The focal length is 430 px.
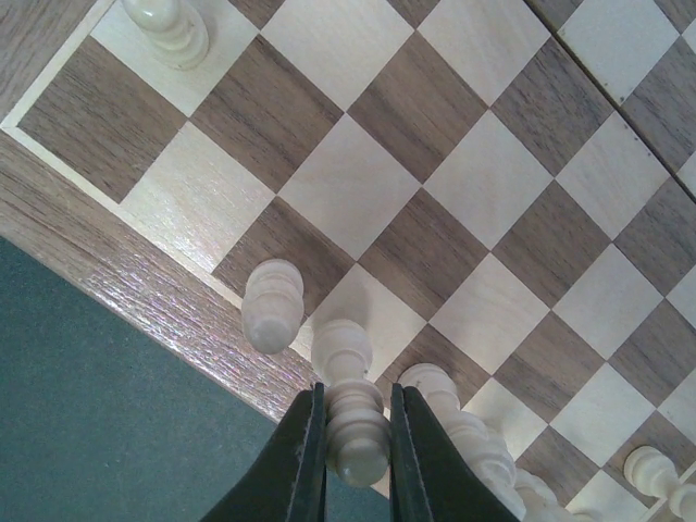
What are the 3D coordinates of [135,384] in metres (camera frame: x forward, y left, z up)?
(0.149, 0.074, -0.043)

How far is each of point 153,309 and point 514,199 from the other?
0.369 ft

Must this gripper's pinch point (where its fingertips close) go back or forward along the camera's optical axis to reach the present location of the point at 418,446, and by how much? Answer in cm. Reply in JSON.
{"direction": "back", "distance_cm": 3.1}

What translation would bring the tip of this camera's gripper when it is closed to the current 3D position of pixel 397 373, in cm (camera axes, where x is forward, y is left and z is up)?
(4.1, -1.4, -0.2)

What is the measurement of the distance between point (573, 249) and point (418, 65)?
7.6 centimetres

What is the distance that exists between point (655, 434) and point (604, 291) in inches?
2.46

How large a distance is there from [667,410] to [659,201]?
7.8 centimetres

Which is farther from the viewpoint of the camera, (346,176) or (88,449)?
(88,449)

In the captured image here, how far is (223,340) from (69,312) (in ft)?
0.193

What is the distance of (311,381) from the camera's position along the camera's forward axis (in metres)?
0.133

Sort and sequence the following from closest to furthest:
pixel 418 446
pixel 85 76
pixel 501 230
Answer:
1. pixel 418 446
2. pixel 85 76
3. pixel 501 230

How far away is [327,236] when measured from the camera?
0.409ft

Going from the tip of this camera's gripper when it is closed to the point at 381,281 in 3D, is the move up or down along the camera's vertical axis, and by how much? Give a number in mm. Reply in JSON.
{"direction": "up", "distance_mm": 28}

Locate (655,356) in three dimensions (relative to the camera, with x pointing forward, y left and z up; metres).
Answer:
(0.149, -0.110, -0.033)

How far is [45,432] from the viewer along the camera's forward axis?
0.148m

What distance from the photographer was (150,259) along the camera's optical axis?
11.9 cm

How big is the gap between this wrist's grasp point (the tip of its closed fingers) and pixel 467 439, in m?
0.026

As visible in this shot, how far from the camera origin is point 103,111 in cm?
11.0

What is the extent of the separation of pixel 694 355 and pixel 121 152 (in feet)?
0.654

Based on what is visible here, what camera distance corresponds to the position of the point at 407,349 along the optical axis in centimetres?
13.5

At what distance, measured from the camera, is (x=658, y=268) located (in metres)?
0.142

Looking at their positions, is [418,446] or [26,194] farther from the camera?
[26,194]

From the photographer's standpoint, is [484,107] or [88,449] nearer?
[484,107]

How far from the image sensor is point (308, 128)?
0.118 meters

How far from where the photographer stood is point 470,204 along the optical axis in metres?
0.129

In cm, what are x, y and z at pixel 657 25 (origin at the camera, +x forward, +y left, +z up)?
(12.6, -9.4, 7.1)

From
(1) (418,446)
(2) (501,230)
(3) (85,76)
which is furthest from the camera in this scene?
(2) (501,230)
